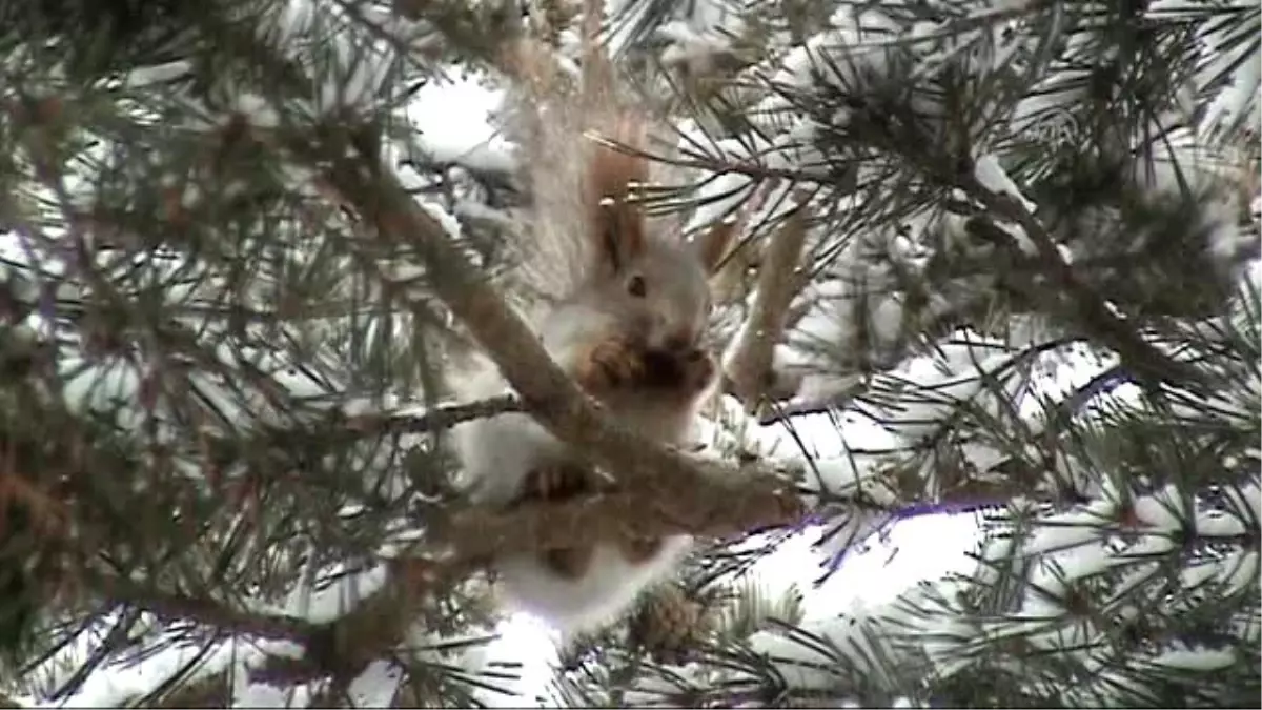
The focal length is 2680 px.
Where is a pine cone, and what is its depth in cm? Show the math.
Position in the image: (669, 624)
Edge pixels: (644, 649), (693, 599)
Size in the image = √((693 - 644)² + (649 - 599)²) = 70 px
True size ≈ 3.2 cm
Depth = focal length · true size / size in the image = 2680 · 3.2 / 70 = 122.5 cm
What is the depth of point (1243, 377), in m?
1.021
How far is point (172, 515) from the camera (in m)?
0.914
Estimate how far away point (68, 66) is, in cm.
89.3
